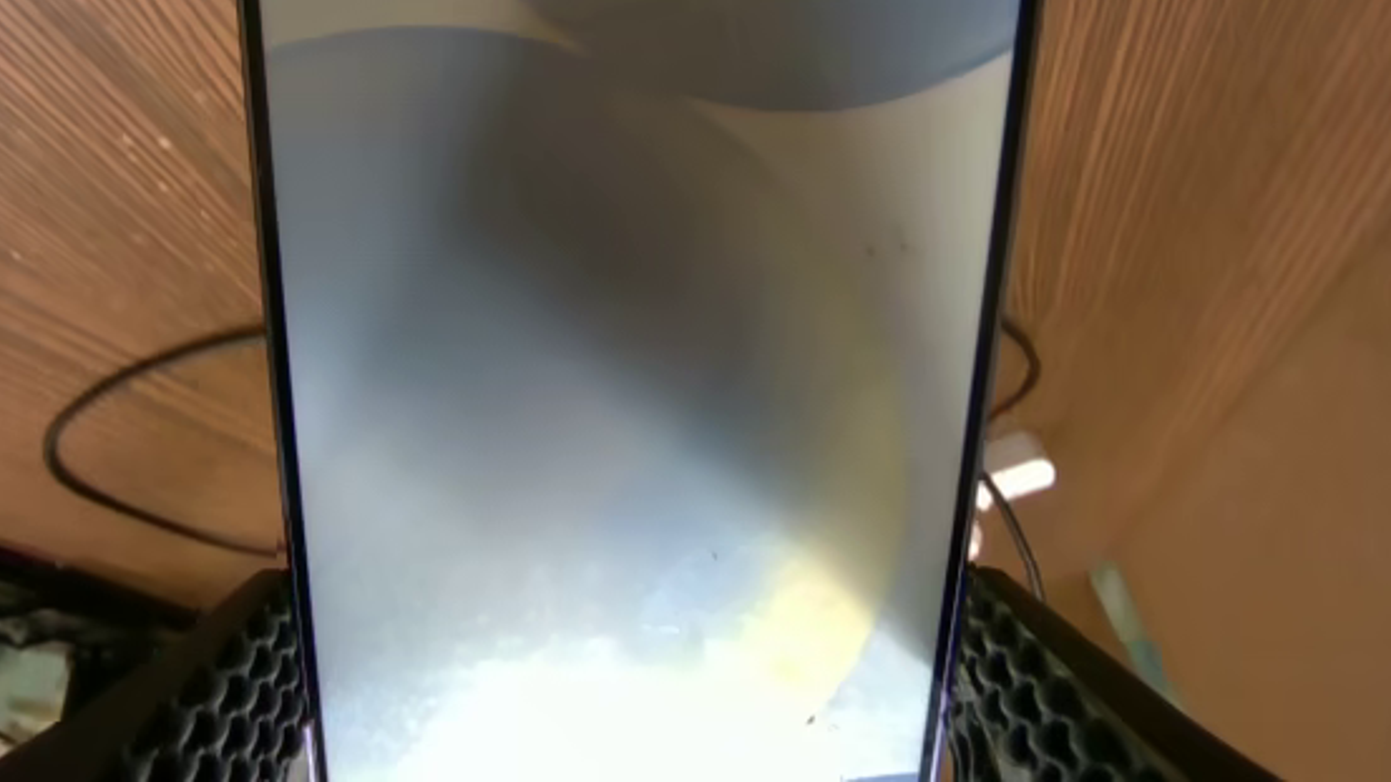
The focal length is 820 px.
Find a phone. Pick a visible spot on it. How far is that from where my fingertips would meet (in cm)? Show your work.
Where the fingertips would meet: pixel (593, 620), depth ~ 9.5 cm
Phone: pixel (635, 99), depth ~ 6.5 cm
Forward = object depth - fingertip depth = 6.5 - 9.5 = -3.0 cm
Right of the fingertips ~ 0.4 cm
Down from the fingertips ~ -5.2 cm
Distance = sqrt(forward**2 + right**2 + down**2) = sqrt((-3.0)**2 + 0.4**2 + (-5.2)**2) = 6.0 cm
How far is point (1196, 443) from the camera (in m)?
0.607
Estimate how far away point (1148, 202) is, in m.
0.345
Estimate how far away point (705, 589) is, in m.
0.086
